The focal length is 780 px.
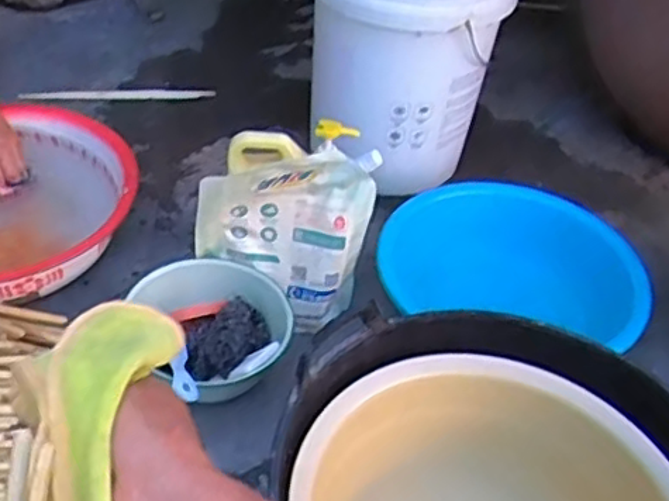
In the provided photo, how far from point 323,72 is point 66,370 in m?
0.846

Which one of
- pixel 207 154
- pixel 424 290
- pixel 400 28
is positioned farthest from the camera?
pixel 207 154

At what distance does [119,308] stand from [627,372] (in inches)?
21.12

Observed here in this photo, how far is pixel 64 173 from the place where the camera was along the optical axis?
1.111m

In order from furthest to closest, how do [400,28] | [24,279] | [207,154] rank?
[207,154]
[400,28]
[24,279]

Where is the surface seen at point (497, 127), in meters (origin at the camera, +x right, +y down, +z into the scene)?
(0.265, -0.201, 1.305)

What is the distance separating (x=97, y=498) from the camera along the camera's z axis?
0.346 meters

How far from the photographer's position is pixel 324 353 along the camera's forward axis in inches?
30.14

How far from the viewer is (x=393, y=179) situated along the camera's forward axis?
119.0cm

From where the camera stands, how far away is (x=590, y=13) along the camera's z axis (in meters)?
1.301

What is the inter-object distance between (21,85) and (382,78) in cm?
66.6

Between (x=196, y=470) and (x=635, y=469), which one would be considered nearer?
(x=196, y=470)

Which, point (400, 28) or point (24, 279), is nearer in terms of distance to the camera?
point (24, 279)

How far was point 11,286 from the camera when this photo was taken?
0.923 metres

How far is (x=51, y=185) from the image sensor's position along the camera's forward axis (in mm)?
1098

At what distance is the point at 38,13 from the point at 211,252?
856mm

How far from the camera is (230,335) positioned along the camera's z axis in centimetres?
89.7

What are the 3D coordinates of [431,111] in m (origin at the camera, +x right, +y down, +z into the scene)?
(0.135, -0.195, 1.118)

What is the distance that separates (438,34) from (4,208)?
2.077 feet

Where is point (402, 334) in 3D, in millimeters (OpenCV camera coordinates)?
(68, 85, 803)

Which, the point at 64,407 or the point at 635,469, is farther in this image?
the point at 635,469

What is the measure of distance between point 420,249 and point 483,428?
0.384m

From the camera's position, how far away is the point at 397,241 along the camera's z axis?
115.6 cm
